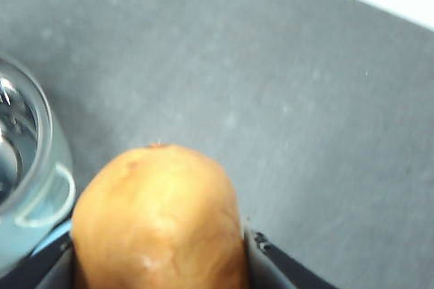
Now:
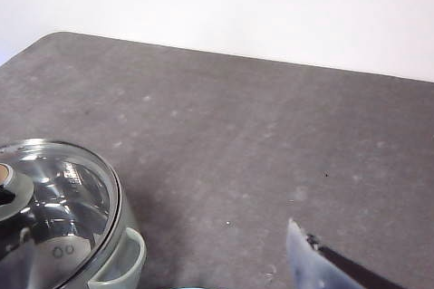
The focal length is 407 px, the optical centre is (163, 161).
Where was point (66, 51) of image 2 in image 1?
out of view
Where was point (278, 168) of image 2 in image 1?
[216, 88]
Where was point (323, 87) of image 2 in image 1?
out of view
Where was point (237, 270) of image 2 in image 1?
hidden
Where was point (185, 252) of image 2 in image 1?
hidden
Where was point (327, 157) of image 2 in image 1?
[264, 82]
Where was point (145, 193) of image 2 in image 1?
[77, 100]
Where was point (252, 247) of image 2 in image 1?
hidden
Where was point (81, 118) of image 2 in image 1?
out of view
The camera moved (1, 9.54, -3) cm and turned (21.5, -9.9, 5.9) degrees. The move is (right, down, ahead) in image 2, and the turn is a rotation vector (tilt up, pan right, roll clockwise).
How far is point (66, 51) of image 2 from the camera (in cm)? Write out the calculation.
In image 1: out of view, so can't triangulate
Estimated depth: about 101.1 cm
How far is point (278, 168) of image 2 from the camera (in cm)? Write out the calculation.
In image 1: (216, 88)
Lens distortion: small
Without the rotation = (216, 88) rotated by (-21.5, 9.9, -5.9) degrees = (291, 234)
Shift in y = 234 - 168 = 66 px
Pixels from centre = 234 - 161 = 73 px
Depth = (focal length * move down - pixels from centre * move ahead) / shift = (407 * 9.54 - 73 * (-3)) / 66 = (3882.78 - (-219)) / 66 = 4101.78 / 66 = 62.1 cm
